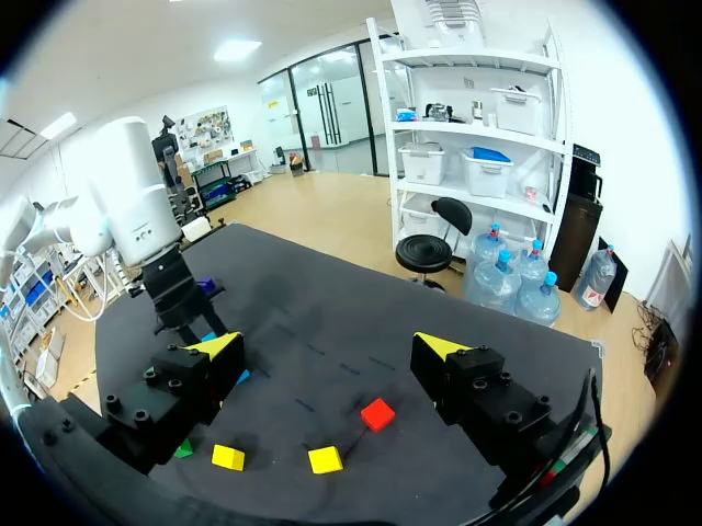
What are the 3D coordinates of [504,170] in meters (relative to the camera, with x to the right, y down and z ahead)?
(0.906, -0.459, 0.947)

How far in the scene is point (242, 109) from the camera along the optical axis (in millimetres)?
3562

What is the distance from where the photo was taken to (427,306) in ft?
1.259

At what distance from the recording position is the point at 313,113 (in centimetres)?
336.0

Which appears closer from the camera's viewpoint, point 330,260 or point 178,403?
point 178,403

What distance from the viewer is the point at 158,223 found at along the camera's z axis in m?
0.221

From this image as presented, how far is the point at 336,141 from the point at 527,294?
3.445m

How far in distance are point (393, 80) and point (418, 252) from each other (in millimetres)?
1305

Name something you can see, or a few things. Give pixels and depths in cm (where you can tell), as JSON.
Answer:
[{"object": "yellow cube", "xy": [326, 458]}, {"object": "red cube", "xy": [378, 414], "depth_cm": 21.9}]

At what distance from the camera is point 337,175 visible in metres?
3.628

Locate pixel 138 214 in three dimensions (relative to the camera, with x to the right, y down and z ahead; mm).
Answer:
(-234, -49, 198)

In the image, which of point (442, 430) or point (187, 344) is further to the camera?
point (187, 344)

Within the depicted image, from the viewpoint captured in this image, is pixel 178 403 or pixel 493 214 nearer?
pixel 178 403

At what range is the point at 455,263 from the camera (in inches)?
58.52

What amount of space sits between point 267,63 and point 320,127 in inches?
75.87

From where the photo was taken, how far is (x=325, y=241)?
204.3 cm

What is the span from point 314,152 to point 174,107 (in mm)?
2748

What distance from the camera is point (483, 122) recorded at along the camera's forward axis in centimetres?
97.8
